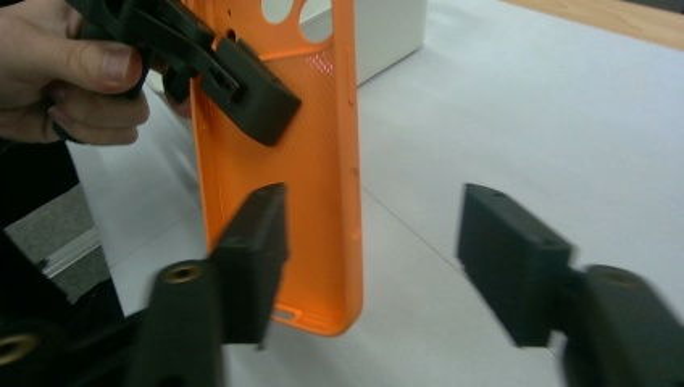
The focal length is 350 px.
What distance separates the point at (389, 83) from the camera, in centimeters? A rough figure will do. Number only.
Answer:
36
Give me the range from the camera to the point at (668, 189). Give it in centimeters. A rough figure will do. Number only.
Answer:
24
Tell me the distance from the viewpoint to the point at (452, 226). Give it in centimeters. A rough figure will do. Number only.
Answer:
25
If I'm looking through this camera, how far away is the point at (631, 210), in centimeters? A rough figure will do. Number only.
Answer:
23
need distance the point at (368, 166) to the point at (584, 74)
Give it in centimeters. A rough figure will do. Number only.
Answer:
22
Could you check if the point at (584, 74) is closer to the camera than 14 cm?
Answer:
no
